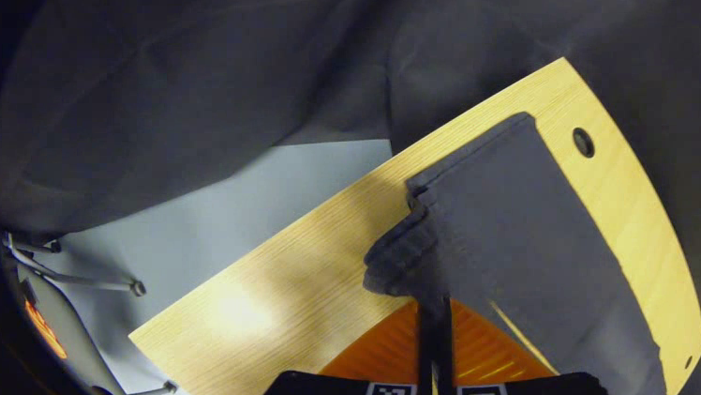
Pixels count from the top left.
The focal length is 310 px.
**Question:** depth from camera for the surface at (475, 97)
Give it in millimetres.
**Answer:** 681 millimetres

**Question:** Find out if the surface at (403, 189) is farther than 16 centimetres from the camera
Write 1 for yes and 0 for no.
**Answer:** 1

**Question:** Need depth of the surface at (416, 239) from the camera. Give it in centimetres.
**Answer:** 27.5 centimetres

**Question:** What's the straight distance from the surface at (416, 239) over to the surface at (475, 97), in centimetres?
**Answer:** 58.6 centimetres

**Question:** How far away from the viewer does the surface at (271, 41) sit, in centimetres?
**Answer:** 47.1 centimetres

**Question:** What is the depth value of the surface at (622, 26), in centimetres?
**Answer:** 28.0 centimetres

